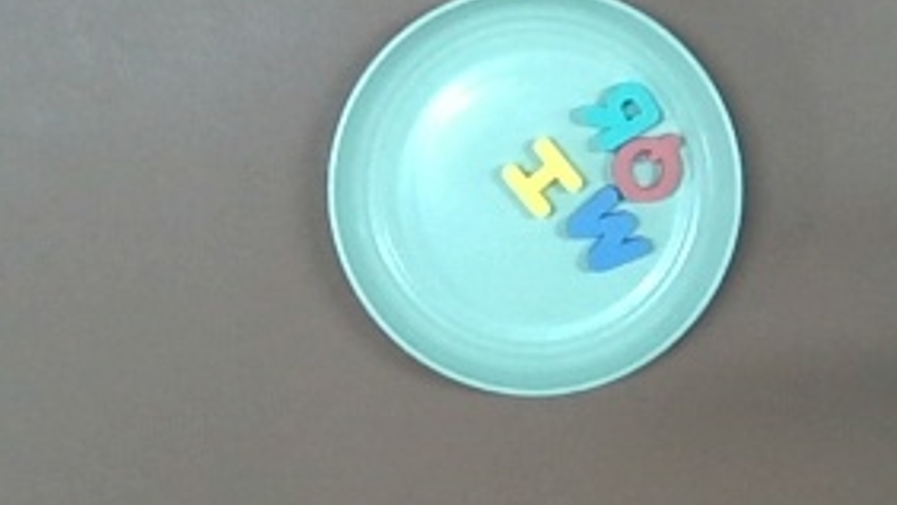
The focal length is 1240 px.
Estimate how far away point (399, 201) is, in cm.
61.6
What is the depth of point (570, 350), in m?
0.620
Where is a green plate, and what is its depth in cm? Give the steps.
Position in the image: (424, 220)
Edge pixels: (329, 190), (742, 190)
Span in pixels = 742 - 329 = 413 px
Physical span: about 20.0 cm
Distance from the camera = focal length * physical span / span in pixels = 1240 * 20.0 / 413 = 60.0 cm
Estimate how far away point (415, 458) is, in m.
0.642
